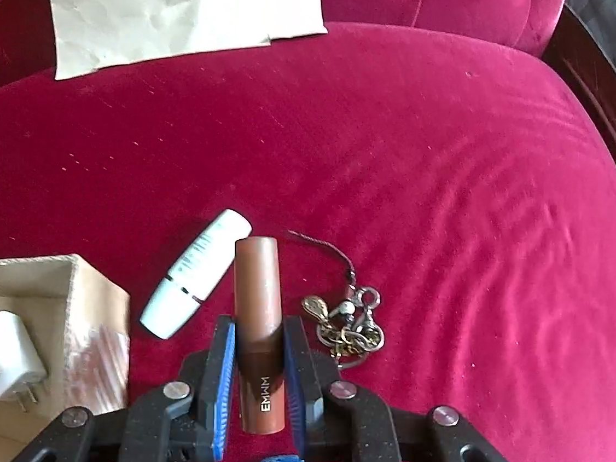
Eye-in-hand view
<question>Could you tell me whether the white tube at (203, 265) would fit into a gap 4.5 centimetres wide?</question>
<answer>Yes.</answer>
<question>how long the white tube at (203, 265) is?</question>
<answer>8.9 centimetres.</answer>
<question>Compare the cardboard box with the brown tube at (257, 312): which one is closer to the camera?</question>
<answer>The brown tube.</answer>
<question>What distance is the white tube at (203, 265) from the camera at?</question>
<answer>19.7 centimetres.</answer>
